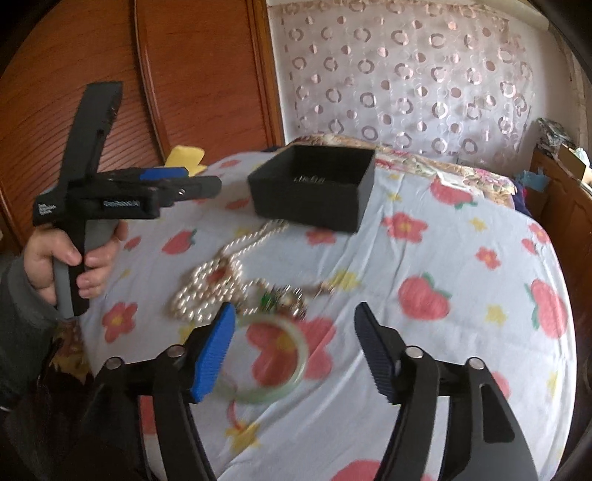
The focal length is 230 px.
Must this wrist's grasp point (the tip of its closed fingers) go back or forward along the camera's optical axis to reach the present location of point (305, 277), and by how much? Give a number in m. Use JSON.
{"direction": "forward", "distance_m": 0.073}

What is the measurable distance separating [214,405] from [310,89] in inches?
91.79

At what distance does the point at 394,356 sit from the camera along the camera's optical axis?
7.1 cm

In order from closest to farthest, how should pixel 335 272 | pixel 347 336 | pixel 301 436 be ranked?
pixel 301 436, pixel 347 336, pixel 335 272

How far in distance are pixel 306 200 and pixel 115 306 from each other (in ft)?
0.81

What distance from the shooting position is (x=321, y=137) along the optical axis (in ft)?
4.20

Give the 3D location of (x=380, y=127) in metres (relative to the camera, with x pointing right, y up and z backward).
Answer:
(0.762, 1.091, -1.719)

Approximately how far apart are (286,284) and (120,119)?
2.957ft

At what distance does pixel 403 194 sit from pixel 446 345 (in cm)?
22.4

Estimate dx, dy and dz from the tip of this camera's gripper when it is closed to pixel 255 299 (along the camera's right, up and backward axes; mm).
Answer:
(-34, -6, -59)

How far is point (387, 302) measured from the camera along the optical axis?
0.557 ft

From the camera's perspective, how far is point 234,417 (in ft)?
0.38

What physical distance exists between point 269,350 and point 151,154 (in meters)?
0.94

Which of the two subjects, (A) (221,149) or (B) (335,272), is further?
(A) (221,149)

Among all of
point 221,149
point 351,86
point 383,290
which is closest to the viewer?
point 383,290

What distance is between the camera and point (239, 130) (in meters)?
1.08

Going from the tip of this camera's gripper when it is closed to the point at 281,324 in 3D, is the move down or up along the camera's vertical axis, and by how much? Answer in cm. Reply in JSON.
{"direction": "down", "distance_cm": 2.0}

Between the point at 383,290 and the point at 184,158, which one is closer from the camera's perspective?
the point at 383,290

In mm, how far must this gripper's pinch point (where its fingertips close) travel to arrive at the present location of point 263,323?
53

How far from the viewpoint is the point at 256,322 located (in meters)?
0.17

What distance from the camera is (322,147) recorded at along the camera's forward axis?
0.31m

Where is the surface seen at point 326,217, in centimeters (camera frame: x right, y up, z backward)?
(3.3, 3.4, -23.7)

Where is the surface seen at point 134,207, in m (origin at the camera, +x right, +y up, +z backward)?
(-0.104, 0.028, -0.119)

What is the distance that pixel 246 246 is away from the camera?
0.24m

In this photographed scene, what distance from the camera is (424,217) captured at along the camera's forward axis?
248 mm

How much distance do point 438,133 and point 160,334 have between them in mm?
2143

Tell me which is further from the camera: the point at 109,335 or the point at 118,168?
the point at 118,168
